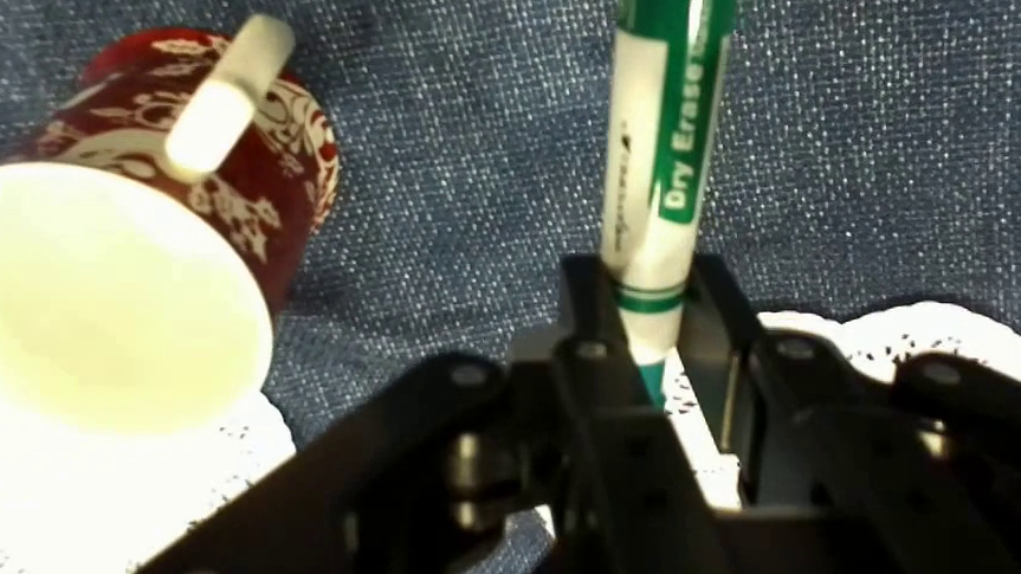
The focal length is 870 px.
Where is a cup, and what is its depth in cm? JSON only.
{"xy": [121, 243], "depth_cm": 21.3}
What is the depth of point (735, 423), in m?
0.134
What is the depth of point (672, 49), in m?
0.132
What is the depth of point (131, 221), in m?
0.207
